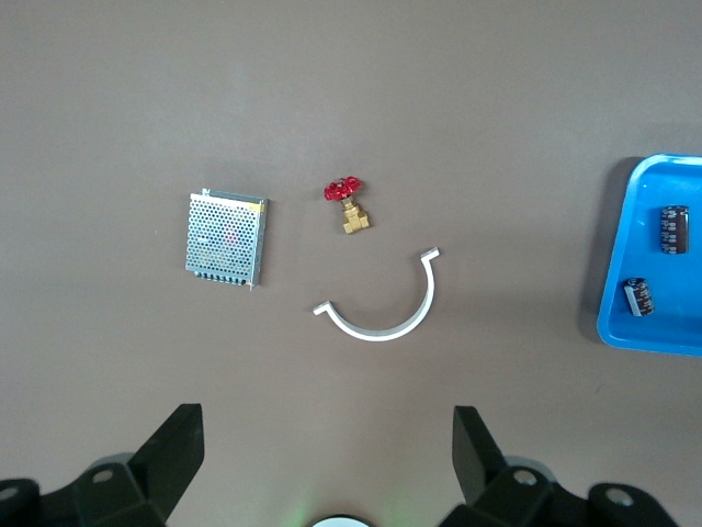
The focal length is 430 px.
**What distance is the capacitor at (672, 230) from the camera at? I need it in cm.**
56.0 centimetres

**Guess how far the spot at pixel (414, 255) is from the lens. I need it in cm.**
61.5 centimetres

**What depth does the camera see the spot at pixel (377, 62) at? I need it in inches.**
22.2 inches

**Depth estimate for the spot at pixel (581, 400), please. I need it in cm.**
64.3 centimetres

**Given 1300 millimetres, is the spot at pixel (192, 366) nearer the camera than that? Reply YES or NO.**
YES

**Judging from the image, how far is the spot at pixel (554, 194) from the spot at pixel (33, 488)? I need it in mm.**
617 millimetres

